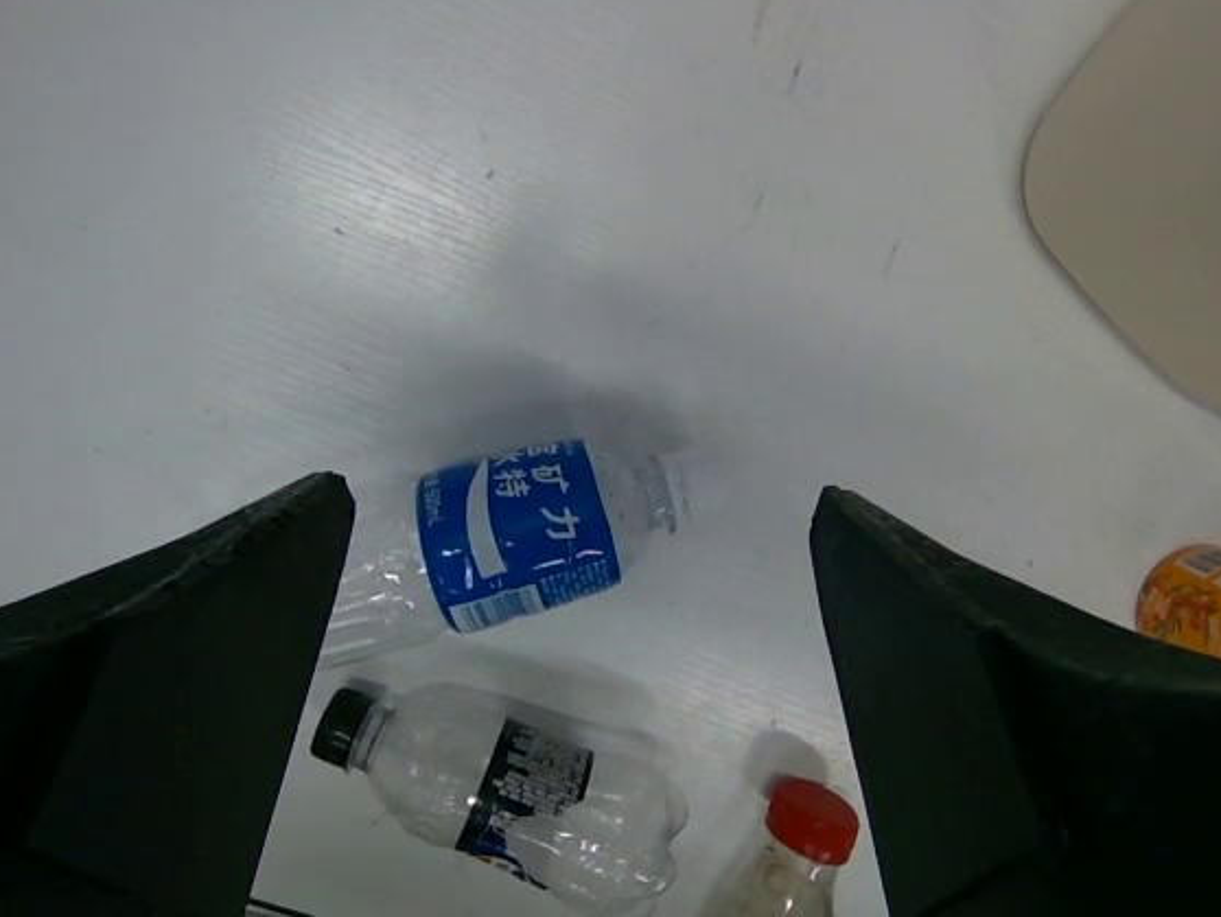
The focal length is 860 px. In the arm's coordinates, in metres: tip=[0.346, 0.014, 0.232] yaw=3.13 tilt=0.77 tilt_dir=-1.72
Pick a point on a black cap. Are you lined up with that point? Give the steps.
Black cap: at (346, 710)
Going straight down, the gripper lands at: (530, 378)
Gap right in the picture ≈ -0.077 m
Gap up in the picture ≈ -0.138 m
Picture right, in the arm's axes = (cos(yaw), sin(yaw)) = (cos(3.13), sin(3.13)) = (-1.000, 0.012)
Picture up, in the arm's axes = (-sin(yaw), cos(yaw)) = (-0.012, -1.000)
Move = gap right × picture right + gap up × picture up = -0.077 × (-1.000, 0.012) + (-0.138) × (-0.012, -1.000) = (0.079, 0.137) m
New position = tip + move = (0.346, 0.014) + (0.079, 0.137) = (0.425, 0.151) m
Distance to move = √(0.079² + 0.137²) = 0.158 m
Lined up (within 0.02 m)? 0.158 ≥ 0.02, so no
